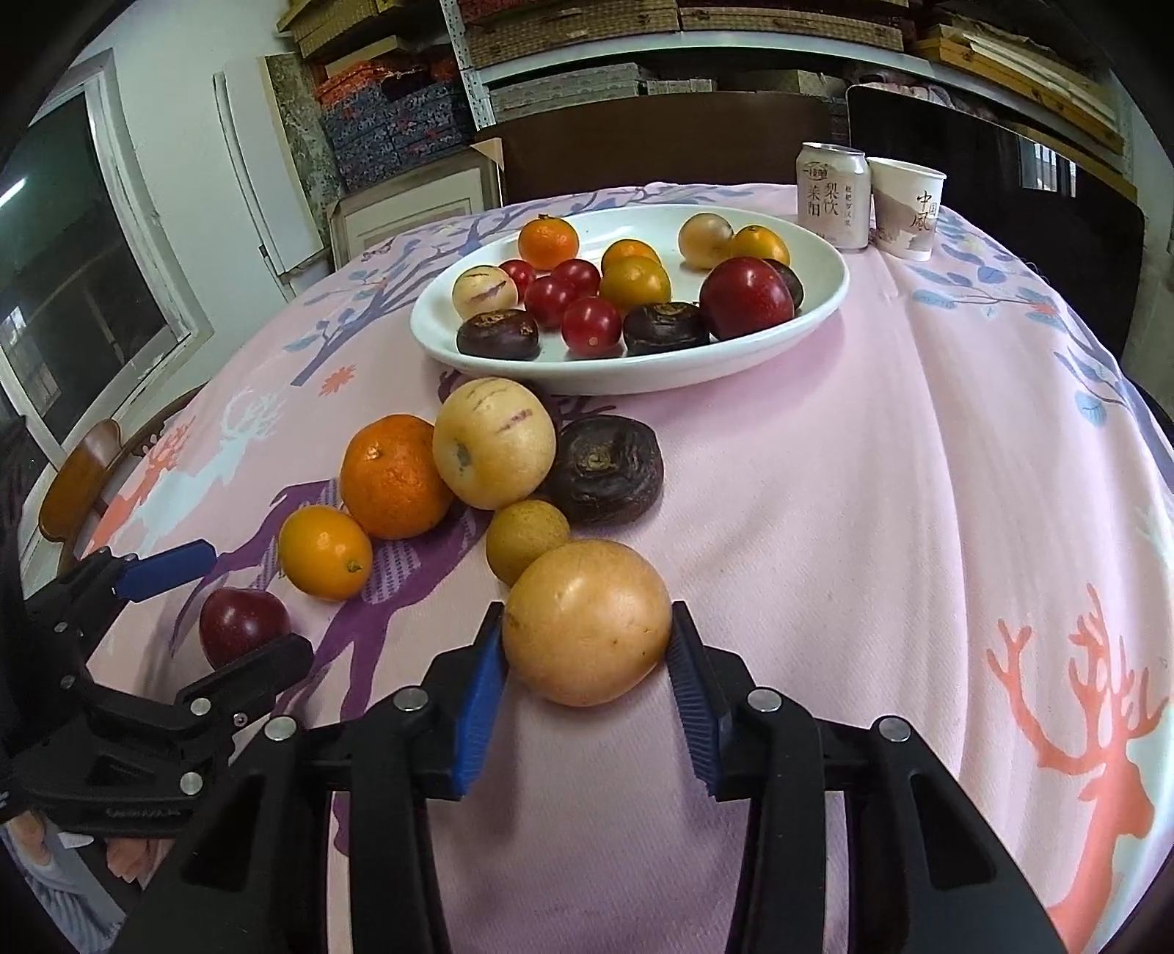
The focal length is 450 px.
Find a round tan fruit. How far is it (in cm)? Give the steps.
Pixel: (495, 432)
Edge pixels: (467, 382), (518, 500)
Span in pixels = sqrt((518 - 467)^2 + (500 - 382)^2) = 129 px
Real span: about 4.0 cm
Distance from the camera = focal length * real span / span in pixels = 450 * 4.0 / 129 = 14.0 cm
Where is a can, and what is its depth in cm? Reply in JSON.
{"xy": [833, 177], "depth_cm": 24.4}
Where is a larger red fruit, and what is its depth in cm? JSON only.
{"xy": [743, 293], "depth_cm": 15.9}
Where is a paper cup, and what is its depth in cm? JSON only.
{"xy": [907, 194], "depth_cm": 22.7}
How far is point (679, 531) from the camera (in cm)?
15.1
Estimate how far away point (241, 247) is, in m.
0.886
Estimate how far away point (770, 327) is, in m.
0.164
